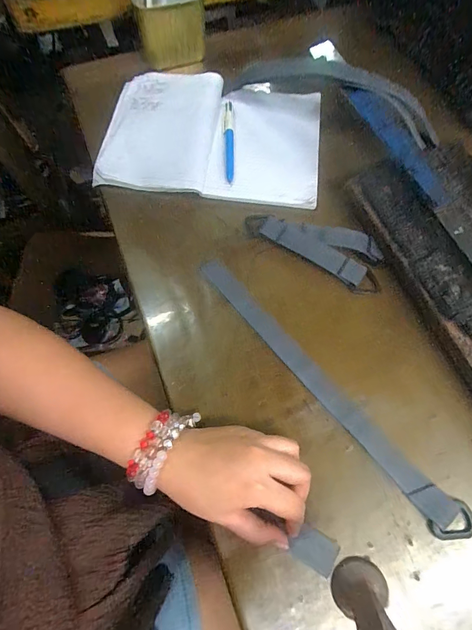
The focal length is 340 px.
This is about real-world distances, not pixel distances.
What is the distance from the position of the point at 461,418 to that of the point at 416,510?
95 mm

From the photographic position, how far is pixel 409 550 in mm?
283

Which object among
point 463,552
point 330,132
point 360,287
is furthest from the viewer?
point 330,132

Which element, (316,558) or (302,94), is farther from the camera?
(302,94)

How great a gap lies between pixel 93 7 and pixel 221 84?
0.733 feet

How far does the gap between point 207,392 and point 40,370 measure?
6.01 inches

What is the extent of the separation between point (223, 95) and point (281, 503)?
20.47 inches

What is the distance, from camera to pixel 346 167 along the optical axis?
421 mm

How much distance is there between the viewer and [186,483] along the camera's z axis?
26.1 cm

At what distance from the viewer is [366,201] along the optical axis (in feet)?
1.303

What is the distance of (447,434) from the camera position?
0.318 metres

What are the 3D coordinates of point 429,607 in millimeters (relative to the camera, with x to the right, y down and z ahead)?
(153, 231, 268)

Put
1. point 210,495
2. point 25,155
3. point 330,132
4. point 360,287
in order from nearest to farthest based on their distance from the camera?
point 210,495
point 360,287
point 330,132
point 25,155

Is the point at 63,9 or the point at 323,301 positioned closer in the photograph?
the point at 323,301

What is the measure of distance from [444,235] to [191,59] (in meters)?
0.450

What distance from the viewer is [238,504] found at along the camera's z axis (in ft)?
0.820

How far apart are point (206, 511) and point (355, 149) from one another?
42.5 centimetres

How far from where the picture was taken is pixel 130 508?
1.098ft

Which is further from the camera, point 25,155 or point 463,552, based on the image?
point 25,155

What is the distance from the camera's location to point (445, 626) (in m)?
0.264

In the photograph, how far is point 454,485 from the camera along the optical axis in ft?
0.996

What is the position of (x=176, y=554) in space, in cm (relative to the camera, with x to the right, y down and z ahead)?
(-6.6, 26.8, 37.9)

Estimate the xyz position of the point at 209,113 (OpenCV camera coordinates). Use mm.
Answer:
(-37, -282, 474)
